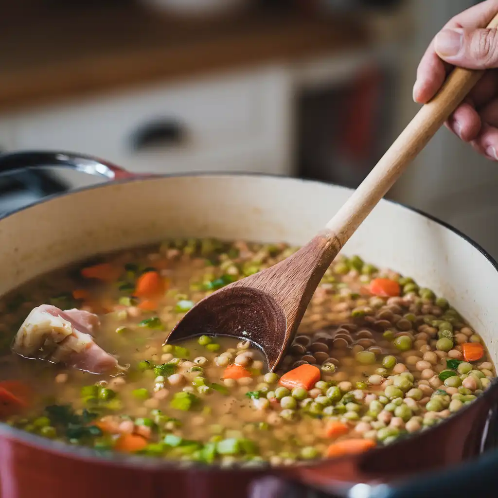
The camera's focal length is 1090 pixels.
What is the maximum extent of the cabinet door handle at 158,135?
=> 0.09 m
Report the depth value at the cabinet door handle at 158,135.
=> 1.75 m
